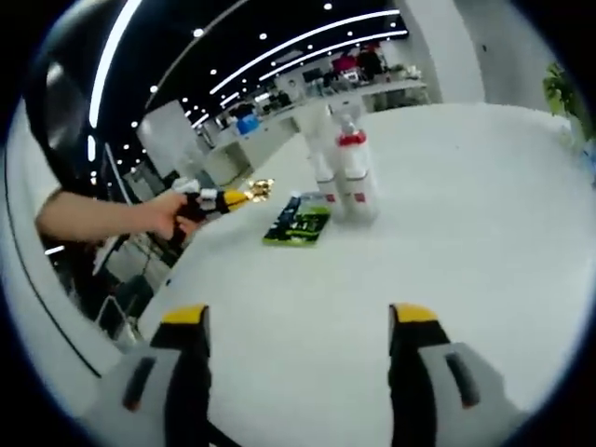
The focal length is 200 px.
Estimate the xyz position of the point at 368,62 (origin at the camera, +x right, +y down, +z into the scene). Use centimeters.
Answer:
(137.1, -314.2, 273.8)

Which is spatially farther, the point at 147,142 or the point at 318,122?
the point at 147,142

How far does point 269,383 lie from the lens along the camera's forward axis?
15.7cm

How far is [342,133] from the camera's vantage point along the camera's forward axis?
248 mm

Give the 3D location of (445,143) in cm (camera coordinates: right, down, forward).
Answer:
(37.4, -19.7, 36.6)

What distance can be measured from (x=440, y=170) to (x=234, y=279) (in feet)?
1.447

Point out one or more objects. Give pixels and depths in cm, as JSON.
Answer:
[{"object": "red collar", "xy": [352, 139], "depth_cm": 24.0}, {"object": "flat green-and-black box", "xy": [298, 223], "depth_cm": 35.7}, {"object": "white table", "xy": [467, 232], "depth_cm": 18.8}]

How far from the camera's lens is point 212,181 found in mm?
3707

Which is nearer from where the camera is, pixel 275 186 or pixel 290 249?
pixel 290 249

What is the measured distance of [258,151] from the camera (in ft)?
9.066

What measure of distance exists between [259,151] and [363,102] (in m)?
1.648

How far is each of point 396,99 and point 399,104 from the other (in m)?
0.109

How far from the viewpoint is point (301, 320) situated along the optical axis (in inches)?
8.30

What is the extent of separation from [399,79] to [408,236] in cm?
349.0

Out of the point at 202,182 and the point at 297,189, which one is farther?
the point at 202,182

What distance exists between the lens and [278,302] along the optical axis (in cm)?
24.6

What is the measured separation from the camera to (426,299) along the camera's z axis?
0.533ft

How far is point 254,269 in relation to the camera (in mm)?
316
